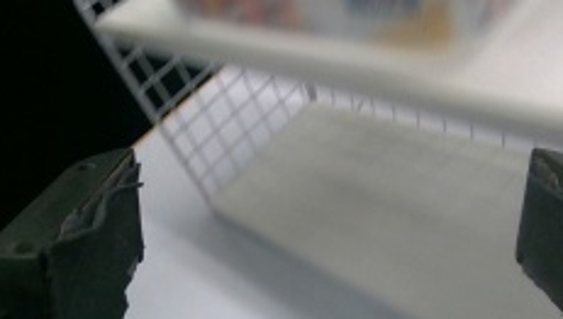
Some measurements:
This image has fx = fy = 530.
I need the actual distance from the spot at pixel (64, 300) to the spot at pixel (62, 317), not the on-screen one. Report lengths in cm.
Roughly 0.2cm.

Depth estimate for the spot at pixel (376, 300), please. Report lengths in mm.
The camera is 350mm from the spot at pixel (376, 300).

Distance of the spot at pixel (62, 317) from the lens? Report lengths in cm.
6.7cm, roughly.

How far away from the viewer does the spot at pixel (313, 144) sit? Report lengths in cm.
Roughly 47.4cm from the viewpoint.

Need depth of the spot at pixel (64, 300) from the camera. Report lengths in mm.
68mm, roughly.

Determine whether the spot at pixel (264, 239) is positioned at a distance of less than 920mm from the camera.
Yep.

